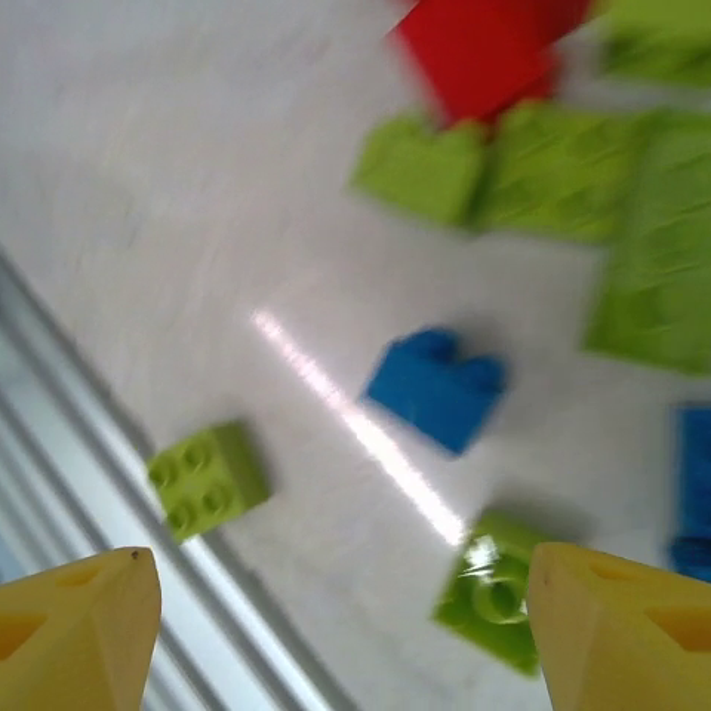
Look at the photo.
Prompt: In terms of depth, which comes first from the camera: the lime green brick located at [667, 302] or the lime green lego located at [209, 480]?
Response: the lime green brick

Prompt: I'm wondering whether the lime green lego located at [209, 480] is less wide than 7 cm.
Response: yes

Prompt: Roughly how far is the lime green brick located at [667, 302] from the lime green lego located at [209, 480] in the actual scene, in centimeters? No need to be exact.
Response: ~15 cm

